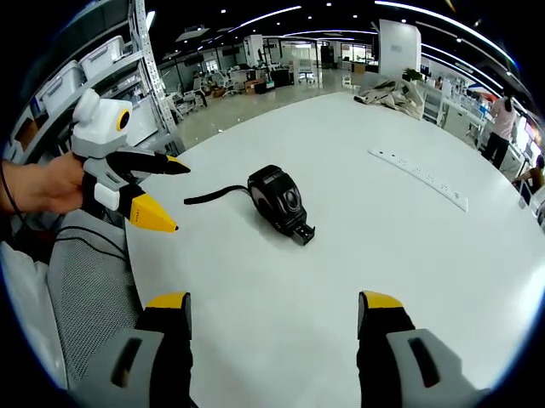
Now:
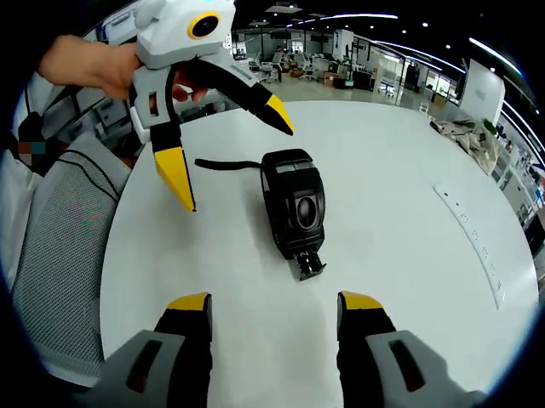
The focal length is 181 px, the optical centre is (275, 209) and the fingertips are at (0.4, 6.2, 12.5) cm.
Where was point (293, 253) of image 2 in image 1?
[292, 230]
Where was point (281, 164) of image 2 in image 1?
[266, 178]
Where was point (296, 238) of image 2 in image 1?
[290, 219]
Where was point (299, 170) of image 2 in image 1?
[277, 178]
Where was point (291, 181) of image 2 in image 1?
[277, 185]
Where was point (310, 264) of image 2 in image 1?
[305, 232]
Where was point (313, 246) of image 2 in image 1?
[302, 220]
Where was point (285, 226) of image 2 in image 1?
[282, 212]
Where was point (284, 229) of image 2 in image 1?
[282, 214]
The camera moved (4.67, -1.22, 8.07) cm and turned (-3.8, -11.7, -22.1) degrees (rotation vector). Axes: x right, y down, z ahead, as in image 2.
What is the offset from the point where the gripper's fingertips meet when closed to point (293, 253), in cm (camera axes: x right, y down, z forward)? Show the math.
In image 1: (292, 230)
Lens distortion: small
Corrected for the turn = (292, 230) rotated by (3.8, 11.7, 22.1) degrees = (322, 231)
Disparity in x = 322 - 293 = 29 px
Pixels from centre = 322 - 275 = 47 px
Depth = (focal length * move right - pixels from centre * move ahead) / disparity = (181 * 4.67 - 47 * 8.07) / 29 = (845.27 - 379.29) / 29 = 465.98 / 29 = 16.1 cm
Right of the camera = (x - centre x) * depth / focal length = (293 - 275) * 16.1 / 181 = 1.6 cm
Down from the camera = (y - centre y) * depth / focal length = (253 - 209) * 16.1 / 181 = 3.9 cm
From the fingertips = (right, down, depth) - fingertips = (1.6, 3.9, 16.1) - (0.4, 6.2, 12.5) = (1.2, -2.3, 3.6) cm
Between the fingers? no
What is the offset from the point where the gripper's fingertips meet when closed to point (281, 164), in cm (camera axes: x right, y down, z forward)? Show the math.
In image 1: (266, 178)
Lens distortion: small
Corrected for the turn = (266, 178) rotated by (3.8, 11.7, 22.1) degrees = (318, 171)
Disparity in x = 318 - 281 = 37 px
Pixels from centre = 318 - 275 = 43 px
Depth = (focal length * move right - pixels from centre * move ahead) / disparity = (181 * 4.67 - 43 * 8.07) / 37 = (845.27 - 347.01) / 37 = 498.26 / 37 = 13.5 cm
Right of the camera: about 0.4 cm
Down from the camera: about -3.5 cm
From the fingertips = (right, down, depth) - fingertips = (0.4, -3.5, 13.5) - (0.4, 6.2, 12.5) = (0.0, -9.7, 1.0) cm
Between the fingers? no
